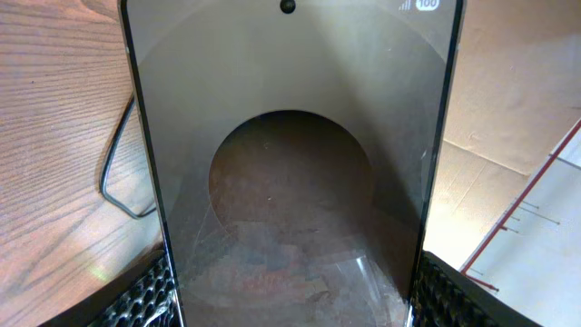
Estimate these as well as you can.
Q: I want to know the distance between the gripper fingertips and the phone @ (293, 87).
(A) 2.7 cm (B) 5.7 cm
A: B
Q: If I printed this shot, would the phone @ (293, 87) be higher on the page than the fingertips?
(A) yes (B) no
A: A
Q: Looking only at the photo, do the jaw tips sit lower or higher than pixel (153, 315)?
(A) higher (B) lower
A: A
